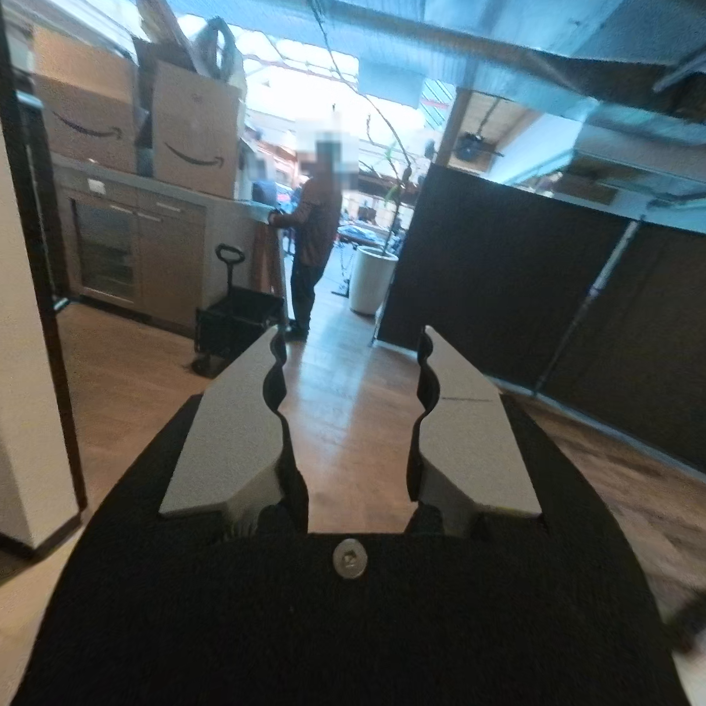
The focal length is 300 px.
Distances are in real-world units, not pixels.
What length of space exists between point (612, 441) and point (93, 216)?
185.13 inches

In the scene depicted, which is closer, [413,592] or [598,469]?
[413,592]

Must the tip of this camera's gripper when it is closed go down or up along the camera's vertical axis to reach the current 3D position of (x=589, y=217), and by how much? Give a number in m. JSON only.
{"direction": "up", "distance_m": 1.155}

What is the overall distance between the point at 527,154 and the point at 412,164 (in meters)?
1.822

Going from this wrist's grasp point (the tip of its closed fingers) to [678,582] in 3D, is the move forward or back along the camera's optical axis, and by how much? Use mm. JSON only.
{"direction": "forward", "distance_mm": 1381}

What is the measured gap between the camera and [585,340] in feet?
9.420

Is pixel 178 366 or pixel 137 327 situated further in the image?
pixel 137 327

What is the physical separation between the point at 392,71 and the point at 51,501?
162.34 inches

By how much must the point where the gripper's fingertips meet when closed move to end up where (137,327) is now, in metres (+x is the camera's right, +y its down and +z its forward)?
(-1.731, -0.189, 2.228)

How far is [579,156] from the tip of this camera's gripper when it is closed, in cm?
446.0

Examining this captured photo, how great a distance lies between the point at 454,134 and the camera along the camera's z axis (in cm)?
332.3

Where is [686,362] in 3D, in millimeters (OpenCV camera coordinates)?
(2845, 77, 2529)

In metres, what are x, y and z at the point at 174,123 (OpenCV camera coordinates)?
(-1.230, -1.583, 2.046)

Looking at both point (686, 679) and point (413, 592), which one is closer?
point (413, 592)

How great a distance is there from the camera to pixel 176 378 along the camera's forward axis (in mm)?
1951

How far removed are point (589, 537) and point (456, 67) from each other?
3.752 metres

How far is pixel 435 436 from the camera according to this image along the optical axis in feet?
0.253

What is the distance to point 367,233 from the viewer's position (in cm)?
442.4

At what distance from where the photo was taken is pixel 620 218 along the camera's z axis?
8.308ft

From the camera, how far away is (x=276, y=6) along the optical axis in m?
2.509

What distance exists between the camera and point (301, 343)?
2897mm

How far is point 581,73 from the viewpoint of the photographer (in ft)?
7.903

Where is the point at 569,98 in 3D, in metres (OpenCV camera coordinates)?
(1.914, -2.245, 2.615)

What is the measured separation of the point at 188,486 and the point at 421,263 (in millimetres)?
3086

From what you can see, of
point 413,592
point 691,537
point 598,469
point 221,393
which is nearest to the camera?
point 413,592

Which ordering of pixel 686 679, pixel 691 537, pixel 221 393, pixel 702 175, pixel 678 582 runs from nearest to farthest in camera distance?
pixel 221 393
pixel 686 679
pixel 678 582
pixel 691 537
pixel 702 175

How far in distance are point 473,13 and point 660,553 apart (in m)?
3.463
